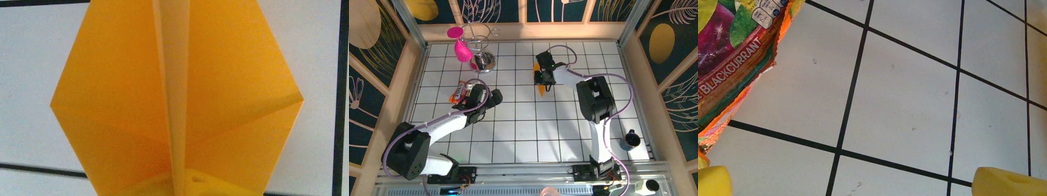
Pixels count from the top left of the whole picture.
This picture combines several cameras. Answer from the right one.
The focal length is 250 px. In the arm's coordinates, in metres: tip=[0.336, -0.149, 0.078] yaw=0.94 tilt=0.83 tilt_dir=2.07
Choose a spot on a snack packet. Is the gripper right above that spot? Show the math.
Snack packet: at (706, 45)
Where the gripper would land: (804, 170)
Gap right in the picture ≈ -0.061 m
Gap up in the picture ≈ 0.063 m
Picture right, in the arm's axes = (cos(yaw), sin(yaw)) = (cos(0.94), sin(0.94)) = (0.590, 0.808)
Picture up, in the arm's axes = (-sin(yaw), cos(yaw)) = (-0.808, 0.590)
Move = gap right · picture right + gap up · picture up = -0.061 · (0.590, 0.808) + 0.063 · (-0.808, 0.590) = (-0.087, -0.012) m
Target = tip + move = (0.336, -0.149) + (-0.087, -0.012) = (0.249, -0.161) m
Length of the move = √((-0.087)² + (-0.012)²) = 0.088 m
Lined up (within 0.02 m)? 0.088 ≥ 0.02, so no
